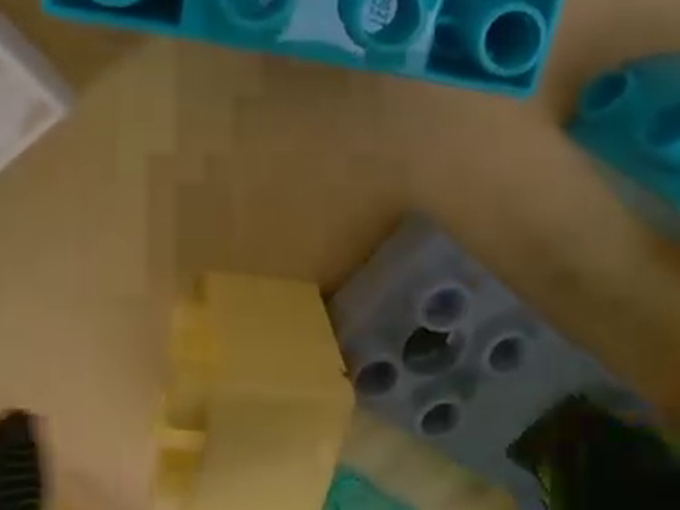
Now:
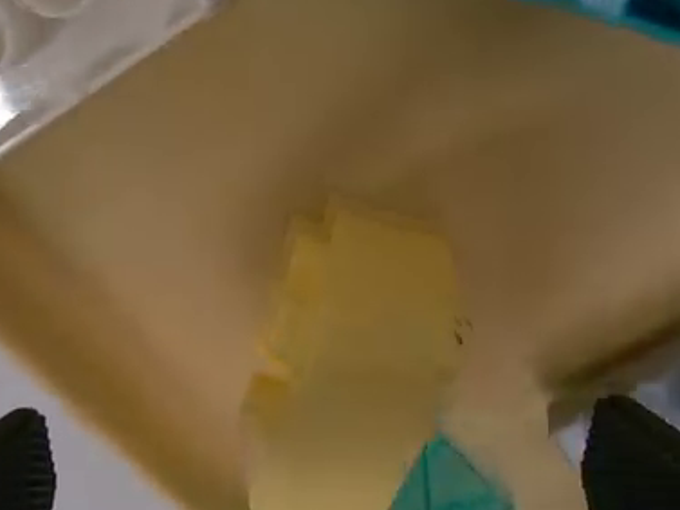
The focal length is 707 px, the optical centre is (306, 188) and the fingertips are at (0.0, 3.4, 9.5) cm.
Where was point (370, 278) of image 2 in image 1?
[252, 331]
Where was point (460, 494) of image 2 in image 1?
out of view
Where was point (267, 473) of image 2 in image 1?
out of view
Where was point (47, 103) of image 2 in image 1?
out of view
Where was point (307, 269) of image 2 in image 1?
[190, 333]
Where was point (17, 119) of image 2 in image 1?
out of view
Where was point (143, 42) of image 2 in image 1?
out of view
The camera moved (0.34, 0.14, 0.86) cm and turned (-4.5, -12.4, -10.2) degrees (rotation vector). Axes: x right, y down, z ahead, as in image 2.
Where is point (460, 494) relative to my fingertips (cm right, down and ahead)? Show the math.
Match in image 1: out of view, so can't triangulate
Depth by eye ≈ 13.5 cm
Right of the camera = (x - centre x) · depth / focal length = (460 - 306) · 13.5 / 707 = 2.9 cm
Down from the camera = (y - centre y) · depth / focal length = (494 - 188) · 13.5 / 707 = 5.8 cm
Offset = (right, down, depth) - fingertips = (2.9, 5.8, 13.5) - (0.0, 3.4, 9.5) = (2.9, 2.4, 4.0) cm
Would closing now pinch that exact spot? no
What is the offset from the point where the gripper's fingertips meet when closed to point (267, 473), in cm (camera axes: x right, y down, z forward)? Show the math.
Match in image 1: out of view, so can't triangulate
Depth by eye ≈ 10.4 cm
Right of the camera = (x - centre x) · depth / focal length = (267 - 306) · 10.4 / 707 = -0.6 cm
Down from the camera = (y - centre y) · depth / focal length = (473 - 188) · 10.4 / 707 = 4.2 cm
Offset = (right, down, depth) - fingertips = (-0.6, 4.2, 10.4) - (0.0, 3.4, 9.5) = (-0.6, 0.8, 0.9) cm
Would closing now pinch that exact spot? maybe
